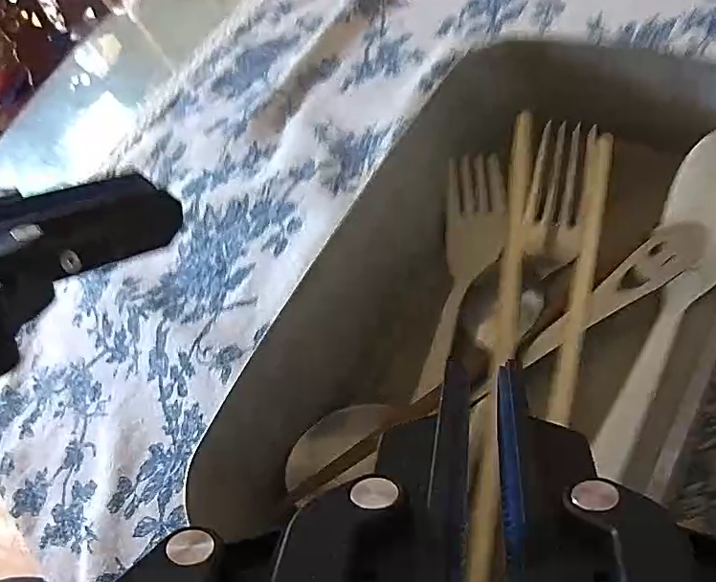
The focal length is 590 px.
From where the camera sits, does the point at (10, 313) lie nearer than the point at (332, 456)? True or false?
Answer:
true
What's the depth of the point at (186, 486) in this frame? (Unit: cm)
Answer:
16.6
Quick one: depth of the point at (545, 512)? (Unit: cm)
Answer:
7.7
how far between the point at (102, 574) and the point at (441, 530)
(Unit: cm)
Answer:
22.7
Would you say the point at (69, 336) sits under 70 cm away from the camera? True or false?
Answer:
true
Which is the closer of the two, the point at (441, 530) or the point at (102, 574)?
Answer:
point at (441, 530)
